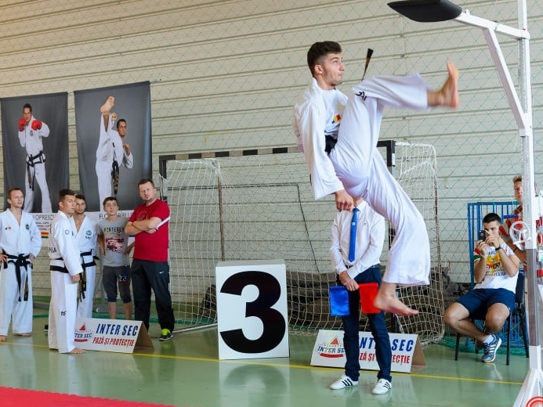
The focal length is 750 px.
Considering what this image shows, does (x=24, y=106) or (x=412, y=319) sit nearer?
(x=412, y=319)

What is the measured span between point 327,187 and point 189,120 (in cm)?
760

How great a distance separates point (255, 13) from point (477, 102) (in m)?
3.52

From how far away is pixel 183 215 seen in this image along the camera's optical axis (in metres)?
11.3

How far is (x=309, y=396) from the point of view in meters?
6.09

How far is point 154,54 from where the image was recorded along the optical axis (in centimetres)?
1161

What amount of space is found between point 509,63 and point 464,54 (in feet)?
1.79

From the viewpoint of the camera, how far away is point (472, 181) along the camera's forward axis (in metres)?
8.99

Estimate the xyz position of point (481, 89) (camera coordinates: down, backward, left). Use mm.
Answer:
(-1360, -8909, -2506)

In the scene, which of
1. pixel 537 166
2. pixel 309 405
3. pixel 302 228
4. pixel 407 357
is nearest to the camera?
pixel 309 405

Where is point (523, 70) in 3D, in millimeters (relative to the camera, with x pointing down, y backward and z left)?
(-865, -4835, -1634)

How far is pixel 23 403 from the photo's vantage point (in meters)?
6.03

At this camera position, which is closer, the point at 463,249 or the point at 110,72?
the point at 463,249

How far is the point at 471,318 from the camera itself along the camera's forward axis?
7.06 m

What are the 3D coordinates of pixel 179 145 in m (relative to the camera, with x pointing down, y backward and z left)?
(-0.88, -11.49, 1.42)

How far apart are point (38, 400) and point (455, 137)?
5638 millimetres

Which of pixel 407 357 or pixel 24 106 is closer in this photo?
pixel 407 357

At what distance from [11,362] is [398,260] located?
17.2 feet

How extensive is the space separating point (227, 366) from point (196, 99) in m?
4.98

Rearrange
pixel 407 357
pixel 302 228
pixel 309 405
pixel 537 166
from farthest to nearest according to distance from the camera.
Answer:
pixel 302 228
pixel 537 166
pixel 407 357
pixel 309 405

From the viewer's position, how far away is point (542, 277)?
19.4ft

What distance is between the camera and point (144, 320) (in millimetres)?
8957

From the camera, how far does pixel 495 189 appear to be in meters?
8.83
